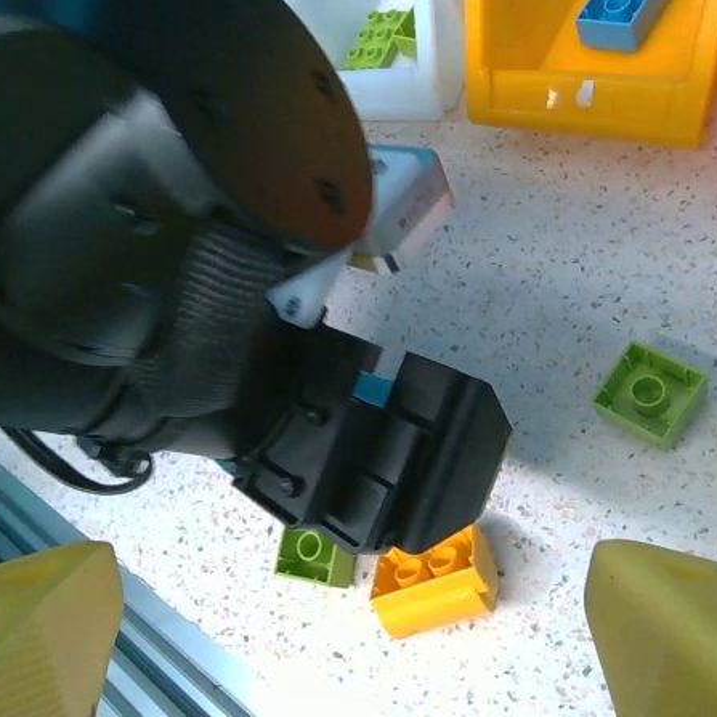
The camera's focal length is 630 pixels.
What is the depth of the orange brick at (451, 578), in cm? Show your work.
Physical size ≈ 5.3 cm
Edges: (371, 603), (495, 565)
Apparent size = √((495 - 371)² + (603 - 565)²) = 130 px
Depth = focal length · physical size / apparent size = 630 · 5.3 / 130 = 25.7 cm
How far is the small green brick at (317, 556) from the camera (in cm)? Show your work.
Physical size ≈ 3.8 cm
Edges: (278, 548), (354, 565)
Apparent size = √((354 - 278)² + (565 - 548)²) = 78 px
Depth = focal length · physical size / apparent size = 630 · 3.8 / 78 = 30.7 cm
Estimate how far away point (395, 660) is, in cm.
27.7
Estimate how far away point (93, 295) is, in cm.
10.4
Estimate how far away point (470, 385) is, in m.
0.20
